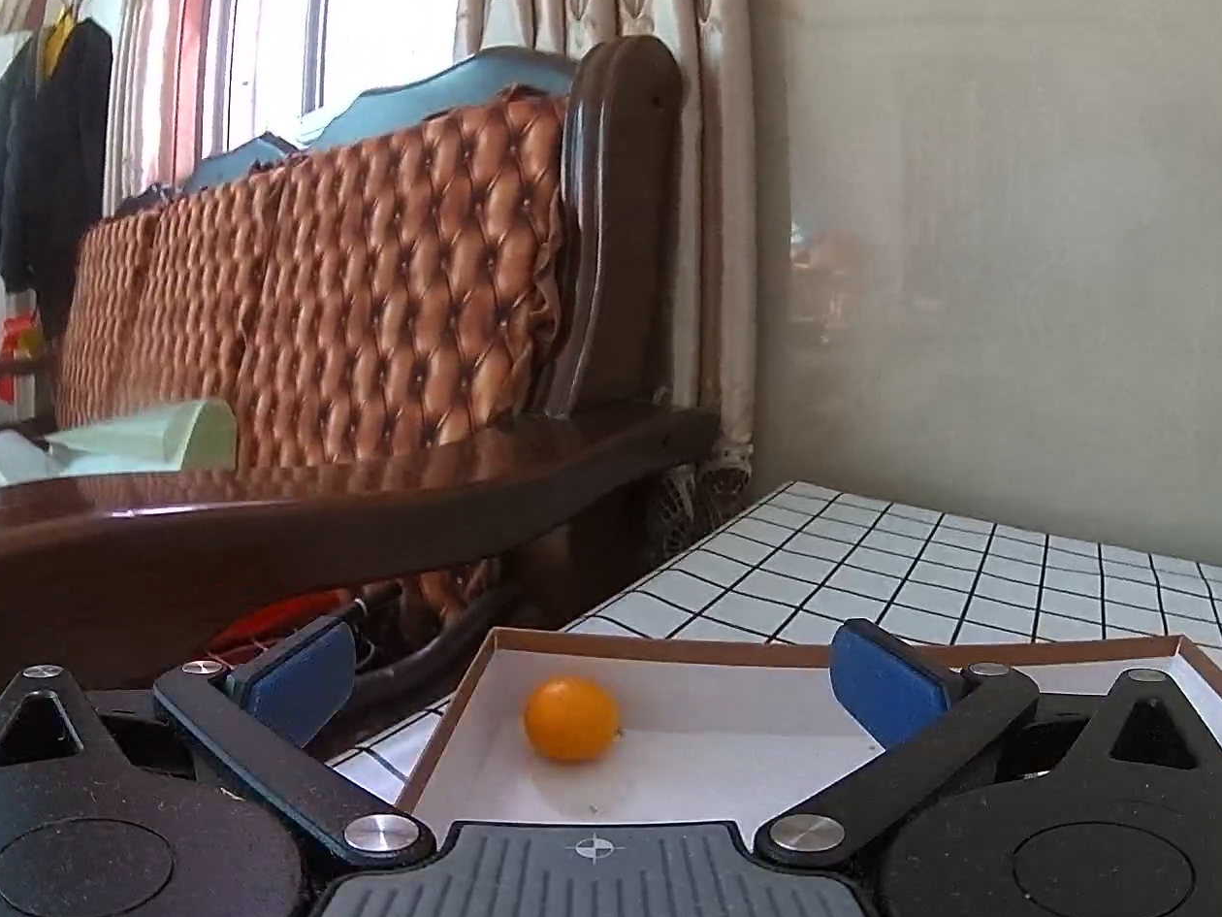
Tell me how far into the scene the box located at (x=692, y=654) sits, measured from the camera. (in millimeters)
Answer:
289 millimeters
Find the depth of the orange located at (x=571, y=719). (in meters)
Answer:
0.271 meters
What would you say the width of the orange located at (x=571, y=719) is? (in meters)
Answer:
0.040 meters
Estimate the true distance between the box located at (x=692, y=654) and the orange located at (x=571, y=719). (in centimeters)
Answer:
5.7 centimeters
